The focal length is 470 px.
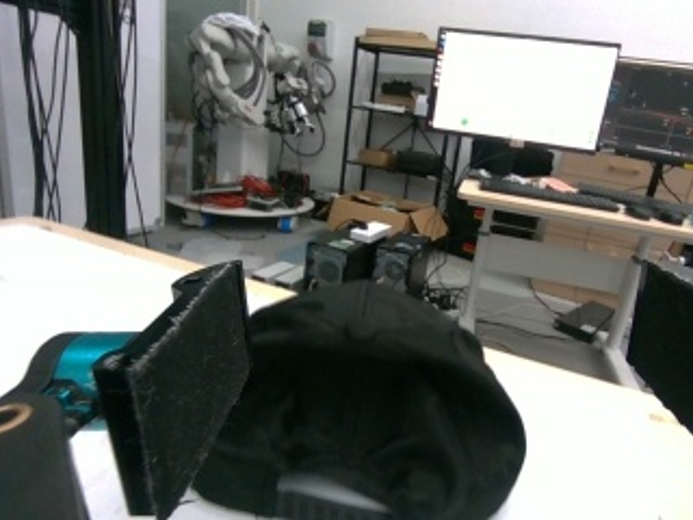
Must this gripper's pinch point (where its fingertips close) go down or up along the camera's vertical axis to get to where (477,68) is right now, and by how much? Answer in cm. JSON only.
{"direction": "up", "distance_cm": 69.6}

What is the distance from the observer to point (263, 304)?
1.713 feet

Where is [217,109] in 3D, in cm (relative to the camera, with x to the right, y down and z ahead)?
(-80.1, -94.7, 303.4)

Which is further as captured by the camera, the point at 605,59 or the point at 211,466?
the point at 605,59

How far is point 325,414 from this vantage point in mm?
280

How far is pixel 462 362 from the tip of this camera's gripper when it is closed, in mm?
157

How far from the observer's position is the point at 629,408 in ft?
1.30

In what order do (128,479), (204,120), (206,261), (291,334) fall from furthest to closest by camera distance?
(204,120) > (206,261) > (291,334) > (128,479)

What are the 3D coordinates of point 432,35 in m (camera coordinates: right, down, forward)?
(0.574, -1.500, 3.093)

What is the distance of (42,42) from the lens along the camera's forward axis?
64.56 inches

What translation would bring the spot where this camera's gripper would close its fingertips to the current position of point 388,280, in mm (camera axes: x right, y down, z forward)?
(152, 75, 1756)

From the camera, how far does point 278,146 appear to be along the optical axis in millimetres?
3774

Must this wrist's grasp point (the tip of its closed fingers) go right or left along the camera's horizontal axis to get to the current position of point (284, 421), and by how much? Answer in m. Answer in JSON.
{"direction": "left", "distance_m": 0.054}

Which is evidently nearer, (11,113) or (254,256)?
(11,113)

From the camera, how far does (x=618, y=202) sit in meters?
1.51

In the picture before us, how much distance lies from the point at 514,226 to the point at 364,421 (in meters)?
2.59

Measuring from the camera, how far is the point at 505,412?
0.26 meters

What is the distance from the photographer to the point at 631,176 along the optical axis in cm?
219.1

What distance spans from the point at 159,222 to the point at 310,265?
1211 millimetres

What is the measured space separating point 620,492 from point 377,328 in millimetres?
211

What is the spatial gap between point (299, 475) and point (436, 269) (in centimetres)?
250.9

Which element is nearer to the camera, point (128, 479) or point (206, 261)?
point (128, 479)

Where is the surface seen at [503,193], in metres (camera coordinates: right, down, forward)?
(0.509, -0.214, 1.481)

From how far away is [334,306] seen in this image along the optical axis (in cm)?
27.2

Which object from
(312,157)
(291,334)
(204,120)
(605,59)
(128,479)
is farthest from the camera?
(312,157)

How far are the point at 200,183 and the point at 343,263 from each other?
1835mm

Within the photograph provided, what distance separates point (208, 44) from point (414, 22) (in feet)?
4.49
